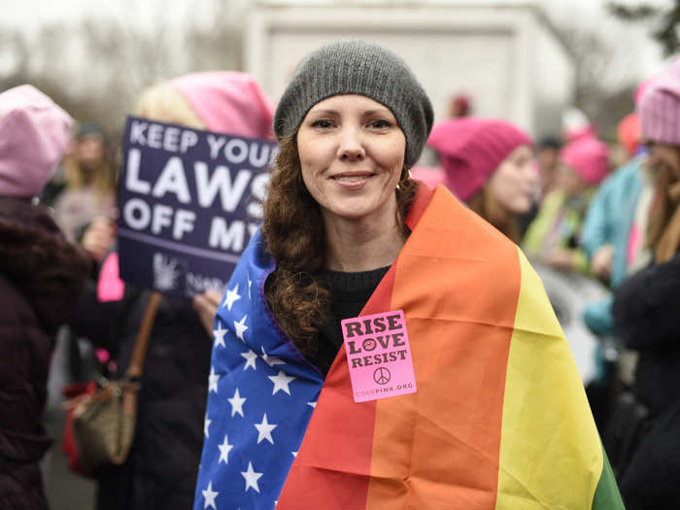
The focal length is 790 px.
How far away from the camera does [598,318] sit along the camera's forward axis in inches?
158

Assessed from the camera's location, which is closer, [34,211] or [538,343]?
[538,343]

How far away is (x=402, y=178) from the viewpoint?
2.29 metres

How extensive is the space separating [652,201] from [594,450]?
5.52 ft

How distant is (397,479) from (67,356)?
230 inches

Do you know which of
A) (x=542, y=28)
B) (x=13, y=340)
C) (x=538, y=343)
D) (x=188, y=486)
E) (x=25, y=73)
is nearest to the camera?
(x=538, y=343)

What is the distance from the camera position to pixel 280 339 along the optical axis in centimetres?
211

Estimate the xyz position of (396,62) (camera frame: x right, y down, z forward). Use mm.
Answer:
(154, -520, 2146)

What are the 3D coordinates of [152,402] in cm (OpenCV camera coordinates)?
(-73, 57, 308)

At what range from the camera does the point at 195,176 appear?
301 cm

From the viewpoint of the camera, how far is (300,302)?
2135 millimetres

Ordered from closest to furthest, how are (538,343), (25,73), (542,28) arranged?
1. (538,343)
2. (25,73)
3. (542,28)

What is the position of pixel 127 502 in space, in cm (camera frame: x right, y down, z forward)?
(-83, 97, 311)

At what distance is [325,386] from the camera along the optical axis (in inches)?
78.8

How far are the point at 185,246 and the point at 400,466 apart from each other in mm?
1418

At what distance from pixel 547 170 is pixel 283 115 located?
8.83m

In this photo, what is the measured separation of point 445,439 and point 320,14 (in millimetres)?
6293

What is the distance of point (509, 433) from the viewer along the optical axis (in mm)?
1894

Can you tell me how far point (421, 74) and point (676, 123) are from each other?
457 cm

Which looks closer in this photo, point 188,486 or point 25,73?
point 188,486

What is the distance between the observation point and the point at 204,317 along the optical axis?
294 centimetres

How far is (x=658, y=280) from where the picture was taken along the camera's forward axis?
2.86 metres
